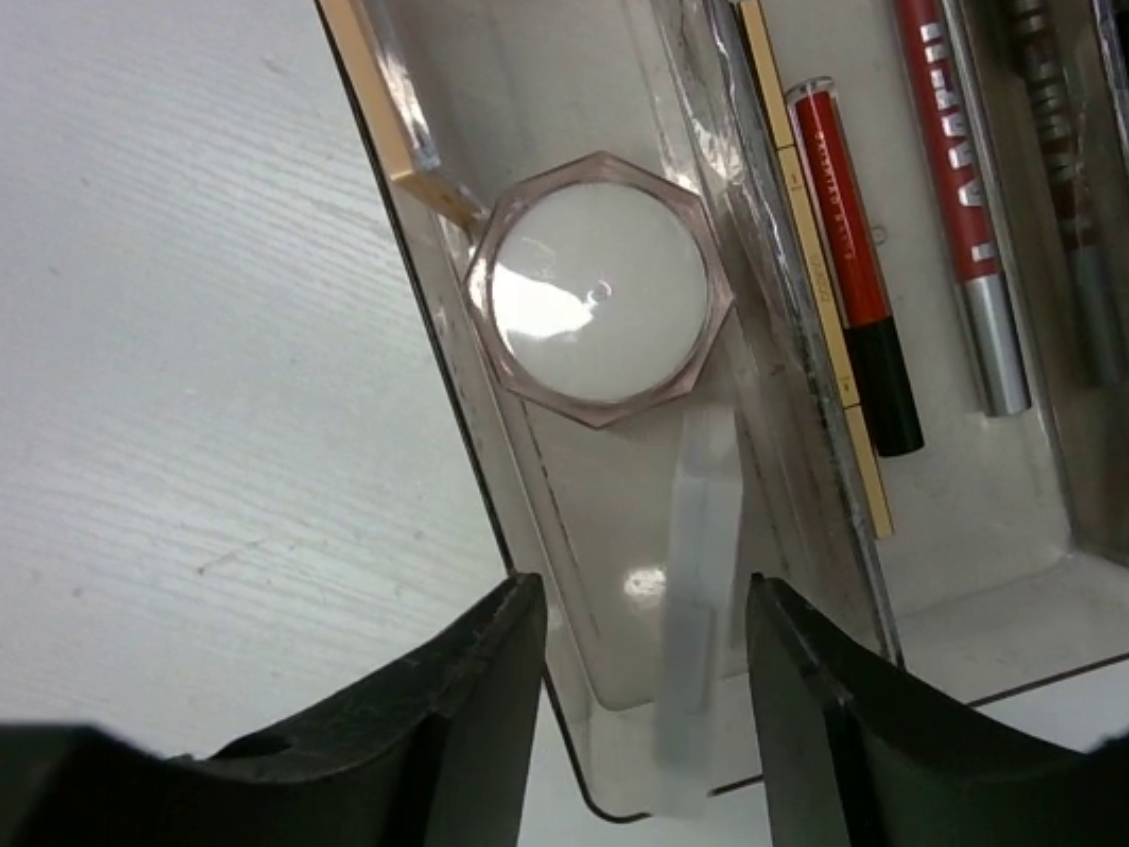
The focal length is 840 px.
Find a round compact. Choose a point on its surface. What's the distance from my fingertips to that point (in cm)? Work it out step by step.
Where the fingertips would meet: pixel (642, 591), depth ≈ 14.9 cm
Round compact: pixel (599, 291), depth ≈ 20.6 cm
Forward = object depth - fingertip depth = 20.6 - 14.9 = 5.7 cm
Right of the fingertips ≈ -1.1 cm
Down from the fingertips ≈ -6.6 cm
Straight-line distance = sqrt(forward^2 + right^2 + down^2) = sqrt(5.7^2 + (-1.1)^2 + (-6.6)^2) = 8.8 cm
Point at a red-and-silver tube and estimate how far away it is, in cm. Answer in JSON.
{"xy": [934, 79], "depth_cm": 21.8}
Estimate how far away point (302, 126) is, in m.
0.22
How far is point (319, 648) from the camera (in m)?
0.24
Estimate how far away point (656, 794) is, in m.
0.20
